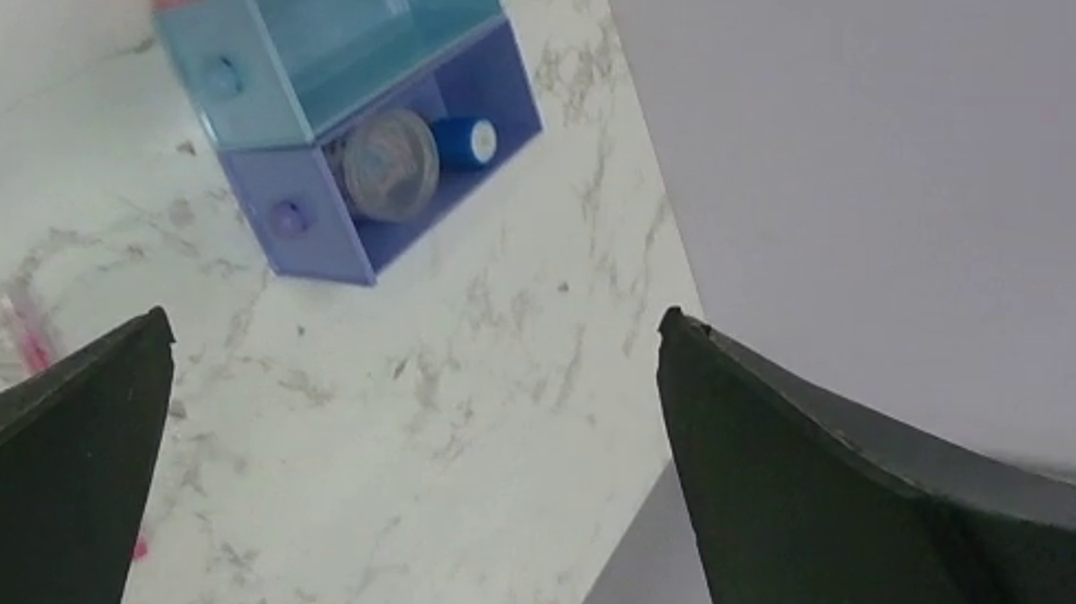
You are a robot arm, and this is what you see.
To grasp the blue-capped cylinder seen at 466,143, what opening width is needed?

3.3 centimeters or so.

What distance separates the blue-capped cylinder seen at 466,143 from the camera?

Somewhere near 47.3 centimeters.

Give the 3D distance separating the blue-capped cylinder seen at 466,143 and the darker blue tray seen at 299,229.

About 11.0 centimeters apart.

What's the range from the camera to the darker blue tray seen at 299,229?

Maybe 41.8 centimeters.

